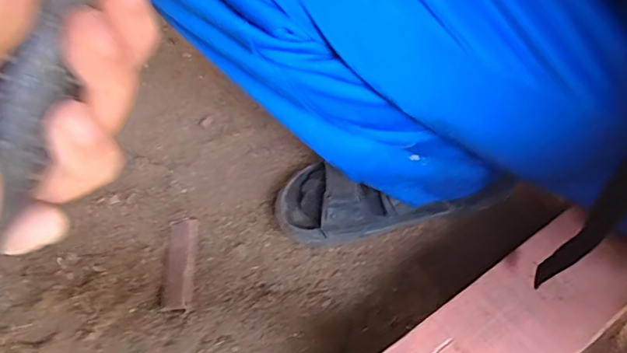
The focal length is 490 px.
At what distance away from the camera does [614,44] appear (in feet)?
0.97

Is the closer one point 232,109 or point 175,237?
point 175,237

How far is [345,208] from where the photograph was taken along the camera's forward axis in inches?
20.23

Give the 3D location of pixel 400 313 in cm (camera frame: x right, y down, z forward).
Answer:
(8.7, 13.7, 48.9)

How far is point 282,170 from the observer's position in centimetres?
62.1

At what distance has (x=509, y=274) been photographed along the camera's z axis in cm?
44.6

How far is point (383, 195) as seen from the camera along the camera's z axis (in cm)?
51.1

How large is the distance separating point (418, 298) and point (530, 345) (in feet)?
0.39

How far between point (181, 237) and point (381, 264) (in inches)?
8.69

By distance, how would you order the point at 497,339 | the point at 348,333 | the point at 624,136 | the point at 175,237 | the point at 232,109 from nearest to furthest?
the point at 624,136 < the point at 497,339 < the point at 348,333 < the point at 175,237 < the point at 232,109

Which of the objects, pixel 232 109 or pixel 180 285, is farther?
pixel 232 109

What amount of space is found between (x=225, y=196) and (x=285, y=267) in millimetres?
125

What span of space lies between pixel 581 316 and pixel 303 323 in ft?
0.82

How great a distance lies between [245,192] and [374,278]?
0.629 ft

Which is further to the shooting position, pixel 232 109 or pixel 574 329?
pixel 232 109

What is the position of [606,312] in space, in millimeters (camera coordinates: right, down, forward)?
(252, 117, 421)

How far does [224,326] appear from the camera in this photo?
1.607ft

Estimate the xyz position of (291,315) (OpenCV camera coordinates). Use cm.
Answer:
(-2.2, 14.0, 49.2)

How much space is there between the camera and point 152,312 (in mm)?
499

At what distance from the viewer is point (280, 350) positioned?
0.47 meters

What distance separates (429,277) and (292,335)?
15.3cm

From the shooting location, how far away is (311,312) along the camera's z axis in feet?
1.62

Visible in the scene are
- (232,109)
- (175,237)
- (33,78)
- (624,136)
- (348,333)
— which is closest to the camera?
(33,78)
